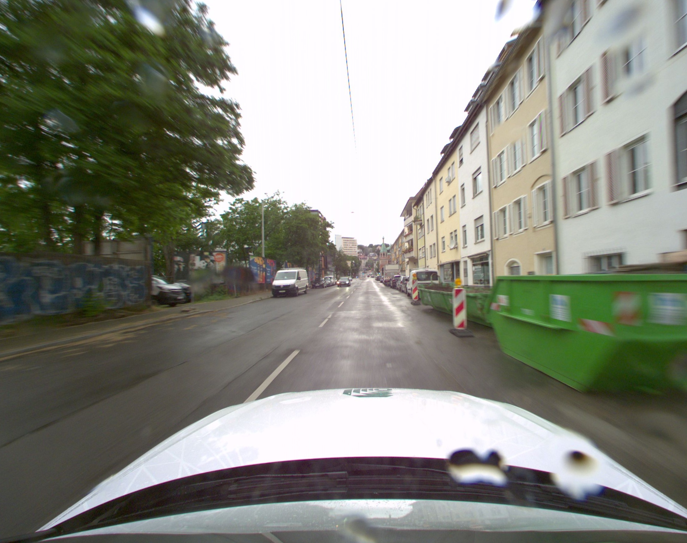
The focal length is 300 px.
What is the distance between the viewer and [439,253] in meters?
31.4

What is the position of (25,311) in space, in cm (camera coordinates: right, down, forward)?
(-956, 121, 975)

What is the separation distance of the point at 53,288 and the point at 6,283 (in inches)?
51.2

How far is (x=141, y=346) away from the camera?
6.71 meters

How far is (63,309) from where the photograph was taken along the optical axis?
10.8 m

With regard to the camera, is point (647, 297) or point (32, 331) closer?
point (647, 297)

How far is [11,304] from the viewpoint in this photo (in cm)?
944

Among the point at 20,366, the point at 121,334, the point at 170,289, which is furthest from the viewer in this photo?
the point at 170,289

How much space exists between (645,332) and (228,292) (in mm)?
23674

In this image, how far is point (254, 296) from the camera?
77.4ft

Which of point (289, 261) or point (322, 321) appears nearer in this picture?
point (322, 321)

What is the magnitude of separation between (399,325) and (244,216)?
3911 centimetres

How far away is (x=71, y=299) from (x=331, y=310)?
9123 millimetres

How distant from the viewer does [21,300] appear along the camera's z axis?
9.69 m

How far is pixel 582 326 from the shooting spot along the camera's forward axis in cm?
346

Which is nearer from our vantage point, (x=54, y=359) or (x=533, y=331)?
(x=533, y=331)

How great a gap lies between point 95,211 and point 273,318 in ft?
25.3

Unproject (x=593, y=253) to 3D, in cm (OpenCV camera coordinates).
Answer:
(900, -64, 1014)

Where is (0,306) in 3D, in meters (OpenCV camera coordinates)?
(-9.68, 0.99, 9.20)

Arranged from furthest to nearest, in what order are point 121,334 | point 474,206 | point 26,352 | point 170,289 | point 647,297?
point 474,206 → point 170,289 → point 121,334 → point 26,352 → point 647,297

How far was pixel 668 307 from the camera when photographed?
3.05 meters

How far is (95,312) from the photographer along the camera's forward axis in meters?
11.9

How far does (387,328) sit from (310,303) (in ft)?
31.0
